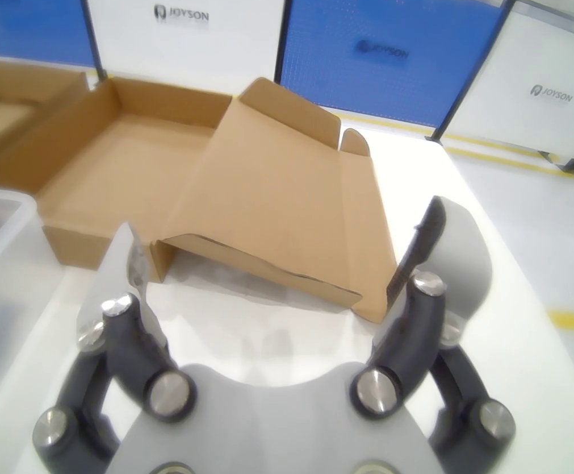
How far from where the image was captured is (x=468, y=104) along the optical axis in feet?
7.568

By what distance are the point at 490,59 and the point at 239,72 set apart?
2.050 metres

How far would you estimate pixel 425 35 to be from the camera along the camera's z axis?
187.4cm

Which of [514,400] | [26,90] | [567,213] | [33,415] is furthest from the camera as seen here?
[567,213]

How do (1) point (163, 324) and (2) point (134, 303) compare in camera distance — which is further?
(1) point (163, 324)

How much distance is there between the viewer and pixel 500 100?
7.454ft

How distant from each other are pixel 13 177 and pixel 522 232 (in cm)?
253.6

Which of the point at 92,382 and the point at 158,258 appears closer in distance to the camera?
the point at 92,382

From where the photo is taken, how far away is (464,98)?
226.6 cm

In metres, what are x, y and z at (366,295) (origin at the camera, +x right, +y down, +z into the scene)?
(0.086, 0.065, 0.314)

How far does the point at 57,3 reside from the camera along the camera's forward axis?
5.639 feet

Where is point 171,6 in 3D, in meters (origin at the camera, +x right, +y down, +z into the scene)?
(-0.851, -1.678, 1.757)

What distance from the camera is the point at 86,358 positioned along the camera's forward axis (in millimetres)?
77

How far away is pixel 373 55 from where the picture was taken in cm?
198.1

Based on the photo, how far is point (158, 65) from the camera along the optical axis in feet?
6.897

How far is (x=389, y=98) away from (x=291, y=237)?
244.1 cm

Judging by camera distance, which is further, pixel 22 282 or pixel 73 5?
pixel 73 5

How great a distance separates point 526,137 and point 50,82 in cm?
357.1

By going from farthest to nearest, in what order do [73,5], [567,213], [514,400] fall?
[567,213]
[73,5]
[514,400]

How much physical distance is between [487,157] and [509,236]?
1069mm

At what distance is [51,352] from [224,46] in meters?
2.377

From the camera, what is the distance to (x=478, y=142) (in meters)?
2.613

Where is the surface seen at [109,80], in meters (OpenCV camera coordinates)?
(-0.302, -0.260, 0.416)
